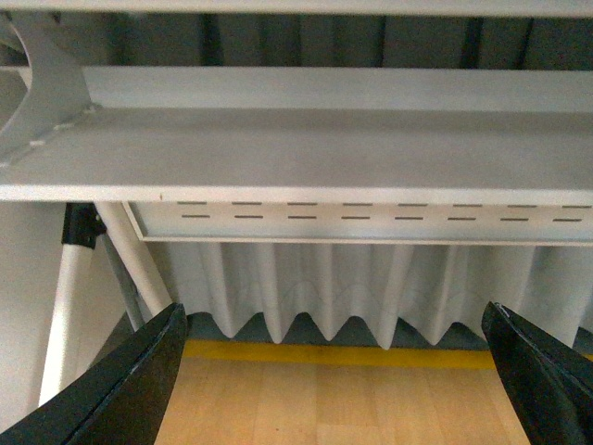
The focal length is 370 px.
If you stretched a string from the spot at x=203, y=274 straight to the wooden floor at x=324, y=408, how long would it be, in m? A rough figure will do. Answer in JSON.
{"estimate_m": 0.35}
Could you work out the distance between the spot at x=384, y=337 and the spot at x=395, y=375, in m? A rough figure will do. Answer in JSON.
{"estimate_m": 0.09}
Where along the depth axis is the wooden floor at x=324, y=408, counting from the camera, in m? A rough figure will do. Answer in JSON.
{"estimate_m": 0.71}
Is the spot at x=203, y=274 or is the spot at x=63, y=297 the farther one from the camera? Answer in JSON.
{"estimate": "spot at x=203, y=274"}
